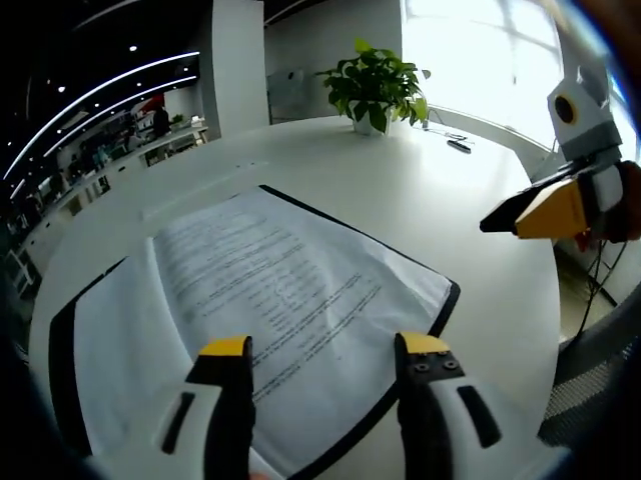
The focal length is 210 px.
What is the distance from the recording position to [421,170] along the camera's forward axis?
15.35 inches

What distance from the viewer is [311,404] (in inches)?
3.61

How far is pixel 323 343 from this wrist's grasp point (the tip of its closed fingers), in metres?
0.010

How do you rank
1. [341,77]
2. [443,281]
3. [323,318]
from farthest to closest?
[341,77] > [443,281] > [323,318]

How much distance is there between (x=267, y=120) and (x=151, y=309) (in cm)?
308.8

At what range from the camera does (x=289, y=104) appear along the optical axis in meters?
2.754

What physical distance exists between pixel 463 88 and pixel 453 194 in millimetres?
2072

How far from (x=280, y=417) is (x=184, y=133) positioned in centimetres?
256.5

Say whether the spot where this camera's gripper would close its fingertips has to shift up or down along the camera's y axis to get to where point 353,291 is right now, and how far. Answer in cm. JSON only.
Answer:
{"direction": "up", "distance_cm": 2.0}

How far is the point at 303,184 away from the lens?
33.2cm

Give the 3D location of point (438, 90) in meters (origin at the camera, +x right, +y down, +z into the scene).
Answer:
(1.169, -1.526, 1.499)

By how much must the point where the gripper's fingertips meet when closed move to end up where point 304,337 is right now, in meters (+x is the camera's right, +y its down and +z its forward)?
(-0.015, 0.004, 0.011)

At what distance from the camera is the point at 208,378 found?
0.189 ft

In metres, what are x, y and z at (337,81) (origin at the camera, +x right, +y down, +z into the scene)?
(0.049, -0.558, 0.586)

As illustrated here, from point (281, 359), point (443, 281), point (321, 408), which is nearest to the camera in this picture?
point (321, 408)

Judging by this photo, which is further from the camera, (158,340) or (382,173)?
(382,173)

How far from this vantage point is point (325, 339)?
0.410 ft

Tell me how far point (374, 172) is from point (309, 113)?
290.2 cm

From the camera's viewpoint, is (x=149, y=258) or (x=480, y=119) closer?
(x=149, y=258)

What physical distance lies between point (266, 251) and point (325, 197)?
0.439 feet

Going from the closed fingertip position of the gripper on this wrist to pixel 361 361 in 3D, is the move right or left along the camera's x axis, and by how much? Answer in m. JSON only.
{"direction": "right", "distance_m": 0.020}

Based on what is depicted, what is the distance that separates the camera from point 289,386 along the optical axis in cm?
10.0

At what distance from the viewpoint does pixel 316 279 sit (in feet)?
0.544

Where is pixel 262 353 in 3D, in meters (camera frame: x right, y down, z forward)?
(-0.038, 0.072, 0.117)

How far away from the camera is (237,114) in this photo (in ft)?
7.245

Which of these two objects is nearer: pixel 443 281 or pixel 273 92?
pixel 443 281

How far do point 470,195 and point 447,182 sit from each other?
5.6 centimetres
